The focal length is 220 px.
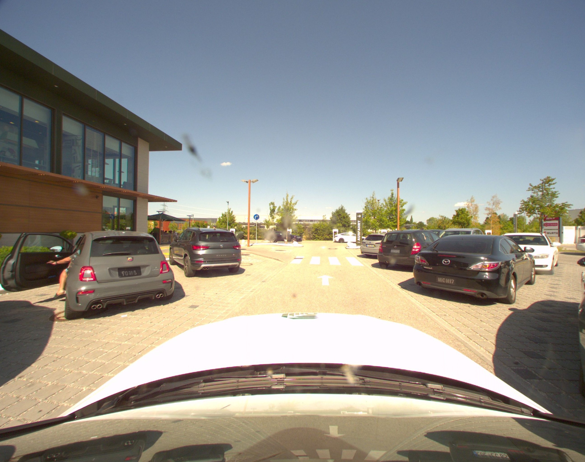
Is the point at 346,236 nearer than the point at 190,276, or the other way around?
the point at 190,276

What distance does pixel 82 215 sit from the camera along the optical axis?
1363cm

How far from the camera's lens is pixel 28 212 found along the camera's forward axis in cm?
1109

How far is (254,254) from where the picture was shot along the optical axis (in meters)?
13.9

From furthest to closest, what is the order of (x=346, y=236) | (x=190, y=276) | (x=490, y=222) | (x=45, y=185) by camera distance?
(x=490, y=222), (x=346, y=236), (x=45, y=185), (x=190, y=276)

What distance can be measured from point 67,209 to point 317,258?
14881mm

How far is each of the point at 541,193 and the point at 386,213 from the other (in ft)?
45.0

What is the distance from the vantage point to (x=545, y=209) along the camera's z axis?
60.5ft

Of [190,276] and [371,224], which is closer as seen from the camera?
[190,276]

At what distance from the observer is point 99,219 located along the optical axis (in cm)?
1458

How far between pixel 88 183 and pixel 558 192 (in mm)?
34238

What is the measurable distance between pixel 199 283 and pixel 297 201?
16.2 meters

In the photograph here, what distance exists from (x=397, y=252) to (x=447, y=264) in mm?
3666

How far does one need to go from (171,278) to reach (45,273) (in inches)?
99.3

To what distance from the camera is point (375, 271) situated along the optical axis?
323 inches

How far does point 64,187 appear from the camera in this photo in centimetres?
1274

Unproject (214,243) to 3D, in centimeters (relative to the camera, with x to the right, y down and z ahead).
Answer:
(-268, 43, 709)

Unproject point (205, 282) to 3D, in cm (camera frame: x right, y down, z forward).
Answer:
(-270, 153, 647)

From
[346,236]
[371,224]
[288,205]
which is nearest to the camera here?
[371,224]

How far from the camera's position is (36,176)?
10.8 m

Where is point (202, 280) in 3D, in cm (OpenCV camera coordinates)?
(-290, 155, 673)

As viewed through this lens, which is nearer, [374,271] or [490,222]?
[374,271]

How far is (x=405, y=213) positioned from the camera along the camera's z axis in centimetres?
2027
